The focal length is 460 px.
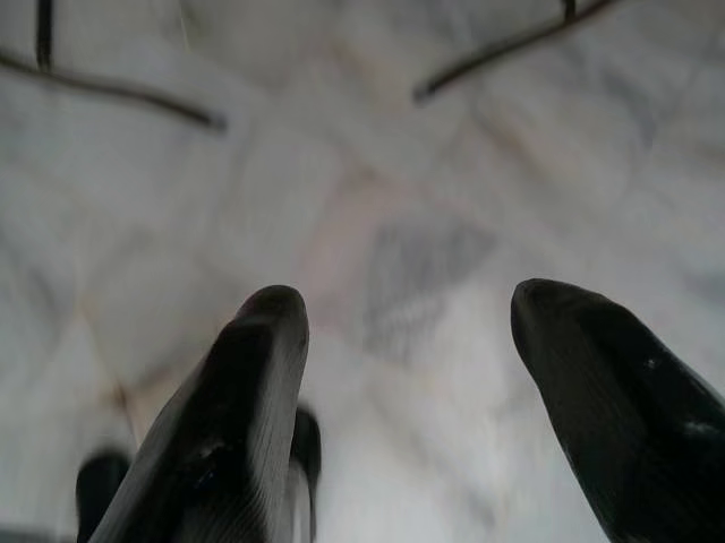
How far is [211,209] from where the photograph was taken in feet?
2.563

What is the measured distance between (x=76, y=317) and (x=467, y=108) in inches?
29.48

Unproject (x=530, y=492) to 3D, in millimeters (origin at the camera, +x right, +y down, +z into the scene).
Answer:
(241, 332, 645)

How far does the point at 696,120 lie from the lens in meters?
0.841

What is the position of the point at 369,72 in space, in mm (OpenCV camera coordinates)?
(13, -354, 850)

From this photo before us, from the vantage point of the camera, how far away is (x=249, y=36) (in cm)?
86.0

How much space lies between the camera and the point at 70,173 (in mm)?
810

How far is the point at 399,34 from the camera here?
2.839ft

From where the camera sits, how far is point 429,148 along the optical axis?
81.2cm

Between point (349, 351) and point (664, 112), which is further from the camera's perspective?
point (664, 112)

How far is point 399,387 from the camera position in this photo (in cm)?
67.5

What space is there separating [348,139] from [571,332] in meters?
0.782

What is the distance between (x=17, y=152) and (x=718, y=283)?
50.52 inches

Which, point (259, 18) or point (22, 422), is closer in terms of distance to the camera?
point (22, 422)

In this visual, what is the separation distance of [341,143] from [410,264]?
26.3 cm

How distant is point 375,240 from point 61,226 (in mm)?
542

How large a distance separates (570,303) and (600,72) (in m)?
0.945

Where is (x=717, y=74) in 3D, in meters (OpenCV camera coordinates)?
(0.669, -0.354, 0.855)

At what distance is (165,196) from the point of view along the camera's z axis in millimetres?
795

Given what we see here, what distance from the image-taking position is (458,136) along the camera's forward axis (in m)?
0.821

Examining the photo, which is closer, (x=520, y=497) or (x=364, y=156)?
(x=520, y=497)
